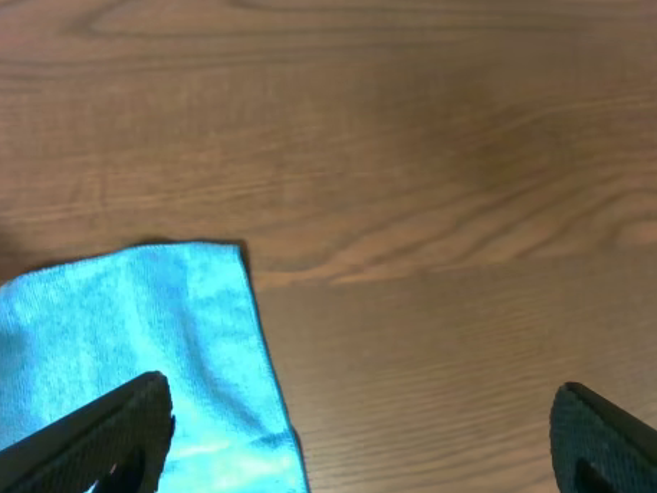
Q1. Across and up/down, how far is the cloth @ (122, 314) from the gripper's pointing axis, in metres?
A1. Left 0.175 m, down 0.117 m

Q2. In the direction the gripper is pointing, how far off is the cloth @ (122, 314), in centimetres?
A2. 21.6 cm

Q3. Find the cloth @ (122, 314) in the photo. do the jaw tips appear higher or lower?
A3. Lower

